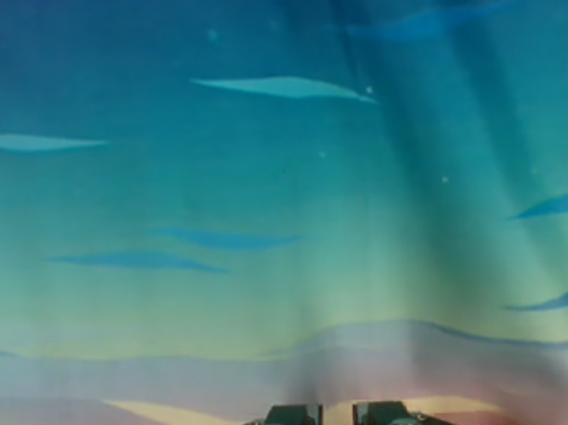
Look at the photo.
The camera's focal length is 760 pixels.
Operator: Tell me the distance between the camera and the surface at (367, 7). In metres, please. Answer in a sentence.
Robot: The surface at (367, 7) lies at roughly 0.262 meters from the camera.
Operator: Can you tell me whether the surface at (406, 29) or the surface at (27, 422) is closer to the camera? Answer in a sentence.
Robot: Checking the surface at (406, 29) against the surface at (27, 422), the one with less depth is the surface at (406, 29).
Operator: Quick sanity check: the surface at (450, 77) more than 0.5 meters out from the camera? (Y/N)
Robot: N
Operator: In this picture, how far from the camera is the surface at (214, 131) (metres)? Answer in a sentence.
Robot: Looking through the camera, the surface at (214, 131) is about 0.274 meters away.
Operator: Tell me the distance between the surface at (27, 422) and the surface at (158, 163). In metres, please. Answer in a sentence.
Robot: Measured in 3D, the distance from the surface at (27, 422) to the surface at (158, 163) is 0.117 meters.
Operator: How far apart are the surface at (450, 77) and the surface at (367, 7) in real space, point to point (metres)? Answer in a sentence.
Robot: The distance separating the surface at (450, 77) and the surface at (367, 7) is roughly 0.038 meters.
Operator: Need depth of the surface at (158, 163) from the camera. In metres, please. Answer in a sentence.
Robot: In camera coordinates, the surface at (158, 163) has a depth of 0.278 meters.
